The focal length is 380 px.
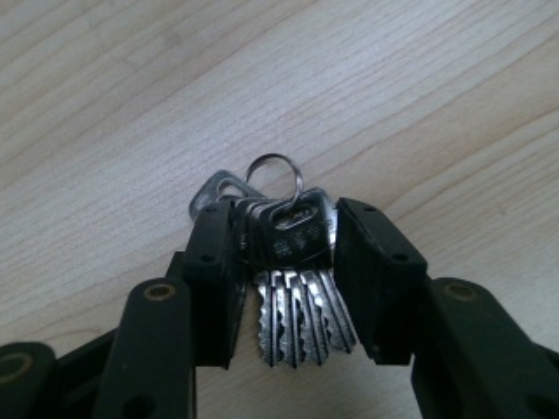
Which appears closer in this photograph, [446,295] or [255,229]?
[446,295]

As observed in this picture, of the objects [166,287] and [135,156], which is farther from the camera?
[135,156]

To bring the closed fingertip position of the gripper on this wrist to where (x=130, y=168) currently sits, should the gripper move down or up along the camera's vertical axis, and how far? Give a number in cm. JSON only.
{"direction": "up", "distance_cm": 2.1}

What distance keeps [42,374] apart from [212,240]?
0.038 meters

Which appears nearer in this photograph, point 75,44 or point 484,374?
point 484,374

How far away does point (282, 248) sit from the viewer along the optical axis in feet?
0.320

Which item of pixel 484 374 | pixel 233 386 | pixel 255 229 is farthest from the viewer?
pixel 233 386

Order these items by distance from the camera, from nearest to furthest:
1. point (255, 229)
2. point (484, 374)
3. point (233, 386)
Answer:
point (484, 374), point (255, 229), point (233, 386)

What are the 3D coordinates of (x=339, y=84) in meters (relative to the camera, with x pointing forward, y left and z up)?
(0.121, -0.019, 0.039)

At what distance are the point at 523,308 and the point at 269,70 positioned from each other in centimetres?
10.7

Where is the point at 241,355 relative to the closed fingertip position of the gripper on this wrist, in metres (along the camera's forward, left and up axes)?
(0.004, 0.012, -0.038)

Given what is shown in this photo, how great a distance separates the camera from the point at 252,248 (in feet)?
0.320

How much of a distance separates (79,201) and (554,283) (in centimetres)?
15.0

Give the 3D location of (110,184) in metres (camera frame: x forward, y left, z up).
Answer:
(0.117, 0.054, 0.008)

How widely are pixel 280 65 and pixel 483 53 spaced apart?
0.063m

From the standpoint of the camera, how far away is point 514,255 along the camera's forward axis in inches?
4.83

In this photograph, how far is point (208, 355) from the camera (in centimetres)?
7.7

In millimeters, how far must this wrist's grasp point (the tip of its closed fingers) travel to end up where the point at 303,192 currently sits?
15

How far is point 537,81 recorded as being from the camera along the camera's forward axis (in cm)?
12.4

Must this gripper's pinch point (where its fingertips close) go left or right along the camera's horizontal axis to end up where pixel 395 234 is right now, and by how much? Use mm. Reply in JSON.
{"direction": "right", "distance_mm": 25}

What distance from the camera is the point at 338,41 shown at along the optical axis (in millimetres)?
121

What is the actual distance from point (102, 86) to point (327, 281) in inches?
3.64

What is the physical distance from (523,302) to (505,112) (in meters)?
0.059

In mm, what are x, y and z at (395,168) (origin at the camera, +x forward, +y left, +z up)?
(121, -36, 13)

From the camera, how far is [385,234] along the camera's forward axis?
82mm

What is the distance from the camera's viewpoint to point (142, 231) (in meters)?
0.117

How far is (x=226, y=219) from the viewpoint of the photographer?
0.087 m
